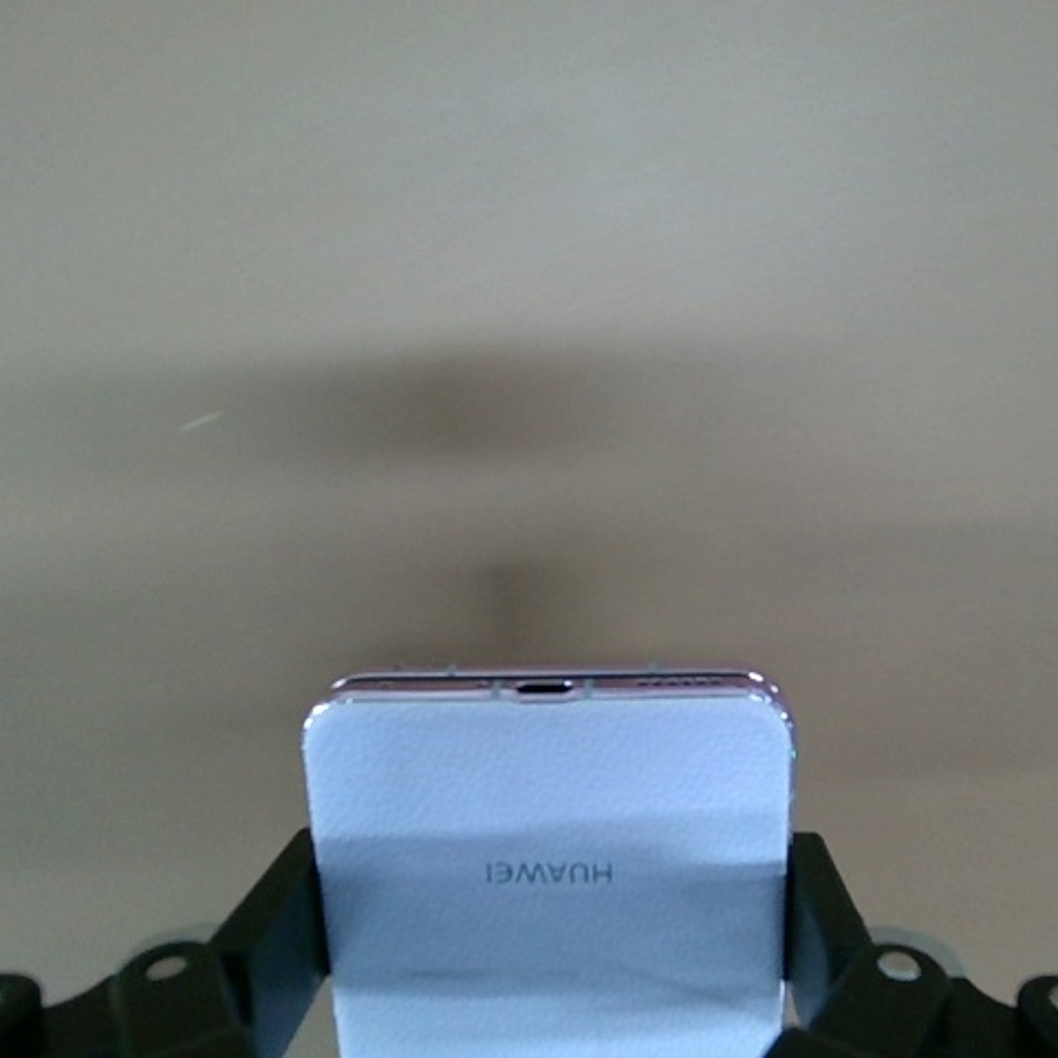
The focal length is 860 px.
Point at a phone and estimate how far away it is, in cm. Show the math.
Pixel: (549, 847)
Edge pixels: (318, 862), (785, 862)
Apparent size = 785 − 318 = 467 px
Actual size ≈ 7.5 cm
Distance from the camera = focal length × actual size / apparent size = 860 × 7.5 / 467 = 13.8 cm
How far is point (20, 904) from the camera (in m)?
0.280
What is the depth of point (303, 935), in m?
0.136
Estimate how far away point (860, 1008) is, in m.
0.099
